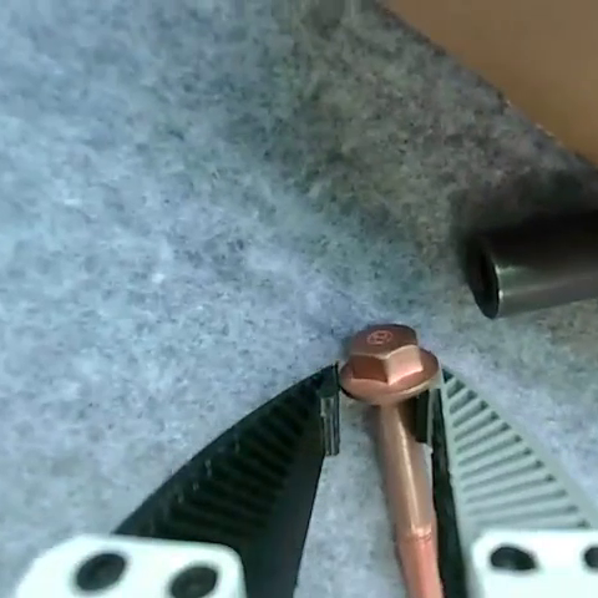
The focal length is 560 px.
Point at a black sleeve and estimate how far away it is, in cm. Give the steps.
Pixel: (562, 259)
Endpoints: (551, 212), (570, 302)
Apparent size = sqrt((570 - 551)^2 + (302 - 212)^2) = 92 px
Real size: about 1.8 cm
Distance = focal length * real size / apparent size = 560 * 1.8 / 92 = 11.0 cm
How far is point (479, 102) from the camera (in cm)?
11.1
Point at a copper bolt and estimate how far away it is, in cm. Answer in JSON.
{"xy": [391, 369], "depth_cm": 10.7}
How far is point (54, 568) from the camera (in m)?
0.069
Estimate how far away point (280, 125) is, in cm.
10.6
